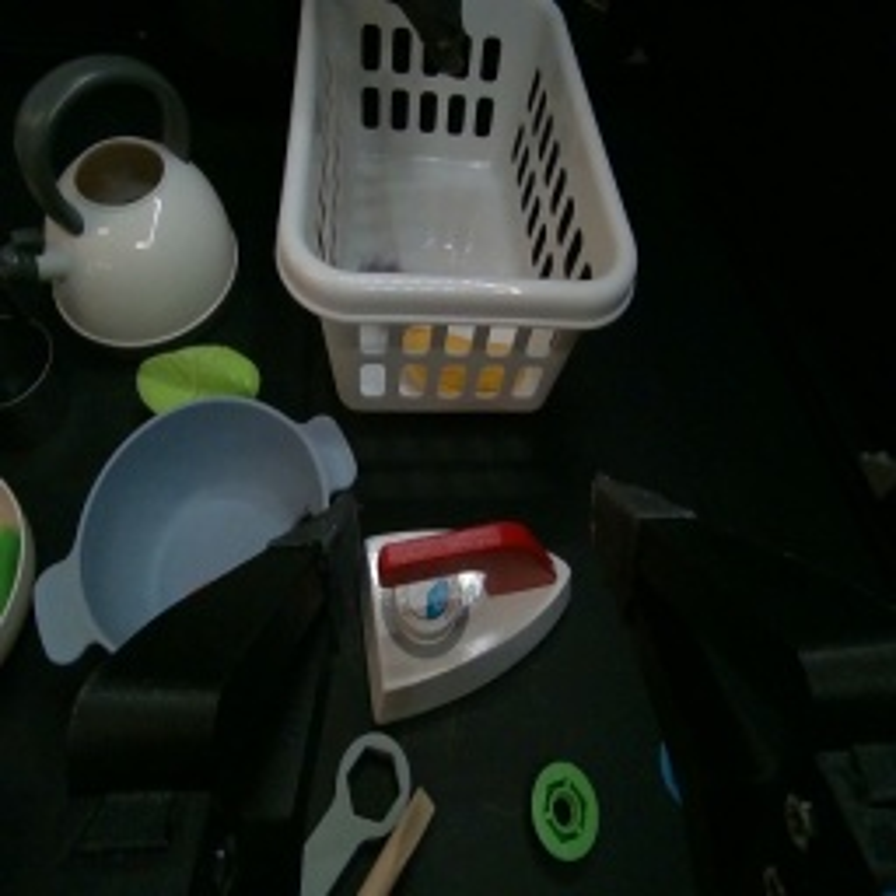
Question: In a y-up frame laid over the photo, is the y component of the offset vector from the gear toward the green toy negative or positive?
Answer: positive

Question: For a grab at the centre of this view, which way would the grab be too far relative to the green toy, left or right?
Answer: right

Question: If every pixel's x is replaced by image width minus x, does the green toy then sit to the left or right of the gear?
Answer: right

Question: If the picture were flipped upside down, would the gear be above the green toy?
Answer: yes

